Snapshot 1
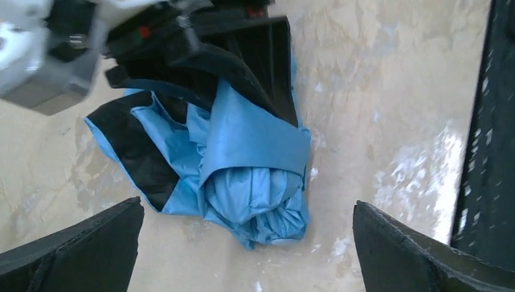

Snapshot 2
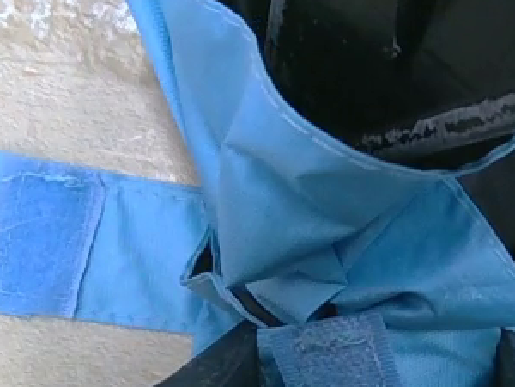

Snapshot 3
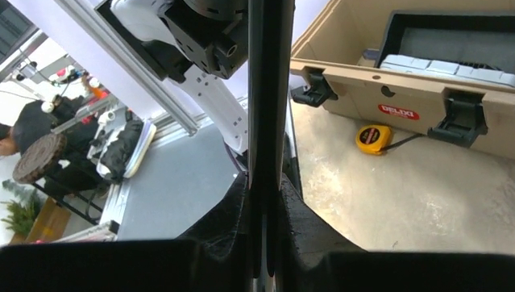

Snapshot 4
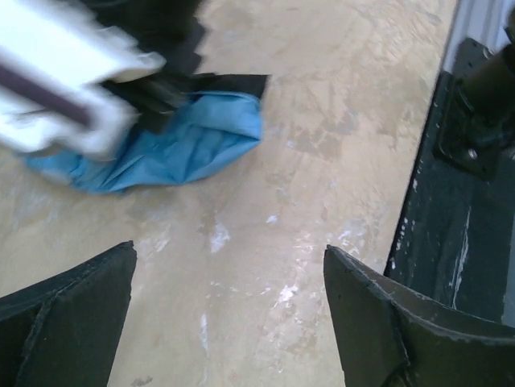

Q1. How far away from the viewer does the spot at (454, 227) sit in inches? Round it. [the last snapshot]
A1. 13

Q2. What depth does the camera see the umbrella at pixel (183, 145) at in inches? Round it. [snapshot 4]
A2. 11

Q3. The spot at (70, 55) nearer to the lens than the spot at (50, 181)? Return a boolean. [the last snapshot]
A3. true

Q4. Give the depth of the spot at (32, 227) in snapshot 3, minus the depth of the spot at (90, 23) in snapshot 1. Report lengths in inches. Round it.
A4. 94

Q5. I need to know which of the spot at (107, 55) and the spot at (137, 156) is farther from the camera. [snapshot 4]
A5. spot at (137, 156)

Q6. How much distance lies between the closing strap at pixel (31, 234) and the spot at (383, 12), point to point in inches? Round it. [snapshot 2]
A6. 4

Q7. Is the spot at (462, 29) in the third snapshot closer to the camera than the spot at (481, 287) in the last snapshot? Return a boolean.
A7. false

